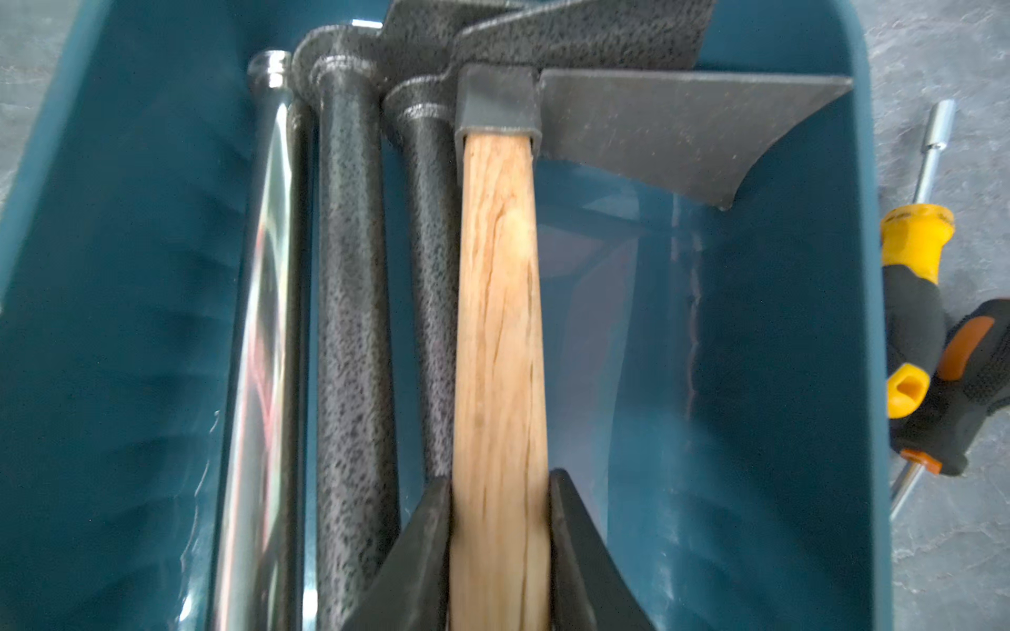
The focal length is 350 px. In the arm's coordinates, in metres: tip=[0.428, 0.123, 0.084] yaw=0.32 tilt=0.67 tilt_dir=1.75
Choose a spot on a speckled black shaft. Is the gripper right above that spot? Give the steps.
Speckled black shaft: pixel (355, 465)
Spot straight below the gripper: (499, 509)
Offset right in the picture: about -0.039 m
Offset up in the picture: about 0.011 m
Picture right, in the arm's axes = (cos(yaw), sin(yaw)) = (cos(0.32), sin(0.32)) = (0.949, 0.315)
Picture up, in the arm's axes = (-sin(yaw), cos(yaw)) = (-0.315, 0.949)
Move = offset right * picture right + offset up * picture up = -0.039 * (0.949, 0.315) + 0.011 * (-0.315, 0.949) = (-0.040, -0.002) m
New position = tip + move = (0.428, 0.123) + (-0.040, -0.002) = (0.388, 0.121) m
Length of the move = sqrt((-0.040)^2 + (-0.002)^2) = 0.040 m
Lined up (within 0.02 m)? 0.040 >= 0.02, so no
